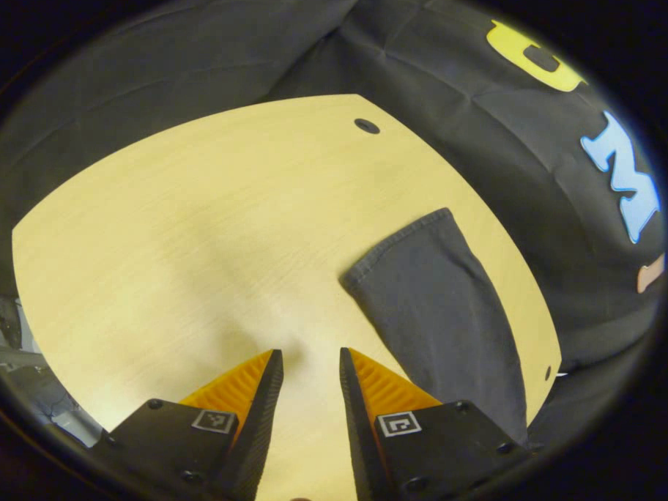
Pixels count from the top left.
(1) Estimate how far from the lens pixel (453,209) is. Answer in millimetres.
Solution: Measured from the camera, pixel (453,209) is 399mm away.
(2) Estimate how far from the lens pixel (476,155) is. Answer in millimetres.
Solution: Measured from the camera, pixel (476,155) is 555mm away.
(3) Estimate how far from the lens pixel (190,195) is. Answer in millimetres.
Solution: Measured from the camera, pixel (190,195) is 217mm away.
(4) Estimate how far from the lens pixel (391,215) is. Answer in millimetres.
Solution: Measured from the camera, pixel (391,215) is 317mm away.
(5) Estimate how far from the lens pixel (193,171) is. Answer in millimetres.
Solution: Measured from the camera, pixel (193,171) is 231mm away.
